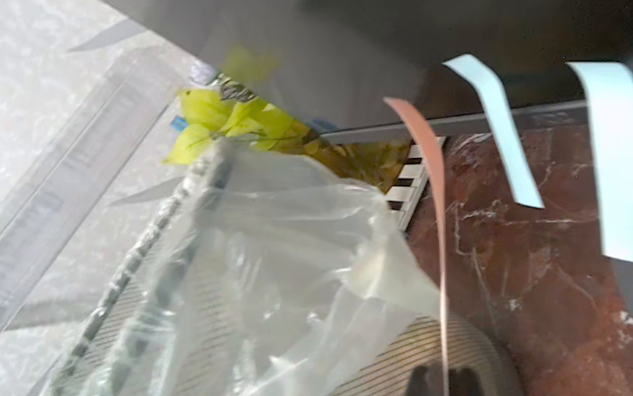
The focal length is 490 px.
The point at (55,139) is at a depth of 71.6 cm.
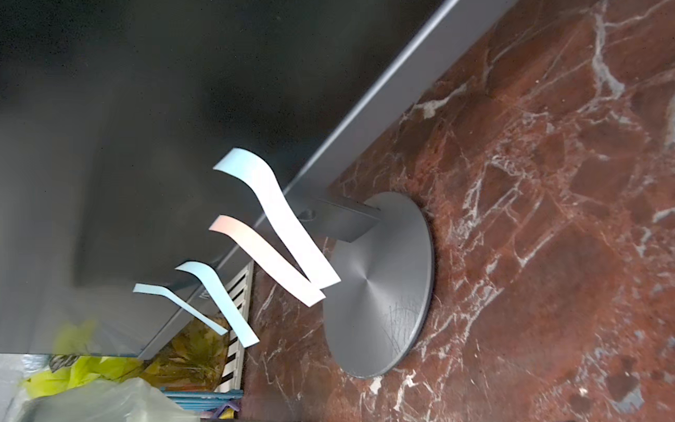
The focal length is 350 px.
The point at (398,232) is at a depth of 37.2 cm.
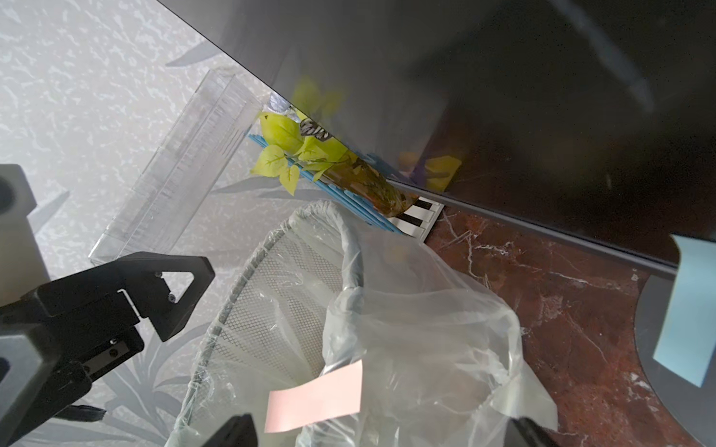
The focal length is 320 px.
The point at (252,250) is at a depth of 65.8 cm.
